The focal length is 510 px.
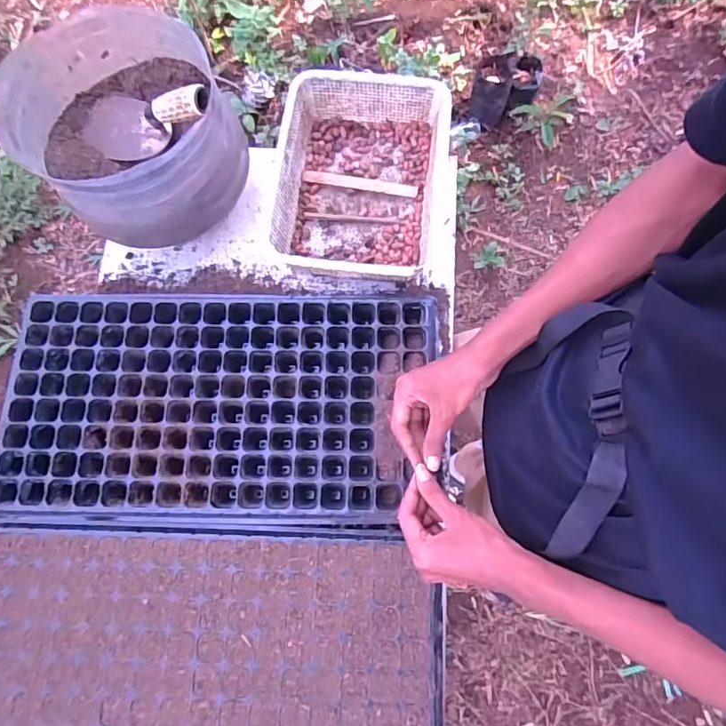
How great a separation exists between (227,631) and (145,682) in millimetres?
99

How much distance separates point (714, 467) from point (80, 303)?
2.272ft

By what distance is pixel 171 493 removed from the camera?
0.618 metres

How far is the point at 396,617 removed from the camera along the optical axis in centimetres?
56.8

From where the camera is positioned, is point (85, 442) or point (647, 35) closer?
point (85, 442)

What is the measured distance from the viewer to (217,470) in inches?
24.31

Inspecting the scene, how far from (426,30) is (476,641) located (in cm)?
175.4

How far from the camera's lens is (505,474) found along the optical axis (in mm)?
481

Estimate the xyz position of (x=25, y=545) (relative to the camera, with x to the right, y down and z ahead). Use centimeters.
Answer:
(-38.9, 20.9, 59.9)

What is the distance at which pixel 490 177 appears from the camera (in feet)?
4.778

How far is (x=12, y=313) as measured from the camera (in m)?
1.405

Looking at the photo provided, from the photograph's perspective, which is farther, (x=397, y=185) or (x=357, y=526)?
(x=397, y=185)

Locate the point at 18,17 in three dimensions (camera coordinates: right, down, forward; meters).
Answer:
(-1.177, -1.183, 1.710)

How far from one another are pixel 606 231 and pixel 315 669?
52.3 cm

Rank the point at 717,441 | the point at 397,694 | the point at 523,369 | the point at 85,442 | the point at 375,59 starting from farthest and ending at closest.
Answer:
the point at 375,59, the point at 85,442, the point at 397,694, the point at 523,369, the point at 717,441

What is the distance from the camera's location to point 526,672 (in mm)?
1273

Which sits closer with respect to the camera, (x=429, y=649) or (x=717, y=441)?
(x=717, y=441)

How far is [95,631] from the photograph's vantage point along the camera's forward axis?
1.874 ft

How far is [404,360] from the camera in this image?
2.079ft

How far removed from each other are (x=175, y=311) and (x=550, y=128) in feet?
3.997

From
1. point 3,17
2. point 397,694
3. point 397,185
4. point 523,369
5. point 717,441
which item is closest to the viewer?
point 717,441

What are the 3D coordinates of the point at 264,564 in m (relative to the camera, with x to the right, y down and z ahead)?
(-0.111, 0.226, 0.583)

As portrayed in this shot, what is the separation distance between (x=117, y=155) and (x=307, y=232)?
25.9 centimetres
